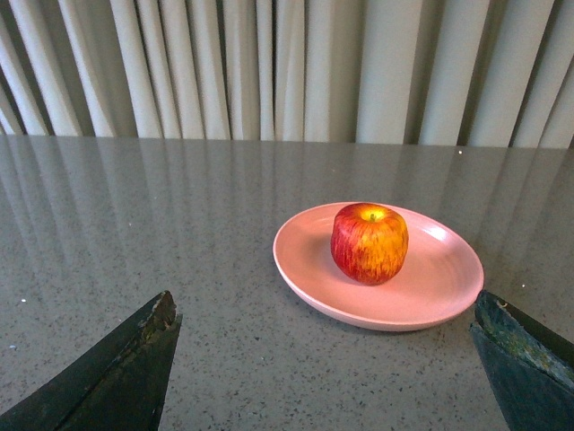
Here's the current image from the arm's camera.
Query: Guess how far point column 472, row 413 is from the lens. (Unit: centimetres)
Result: 22.8
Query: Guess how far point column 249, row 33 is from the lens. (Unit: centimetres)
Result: 63.1
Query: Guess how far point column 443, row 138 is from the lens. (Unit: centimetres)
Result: 71.3
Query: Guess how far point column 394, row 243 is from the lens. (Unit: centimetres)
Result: 29.8
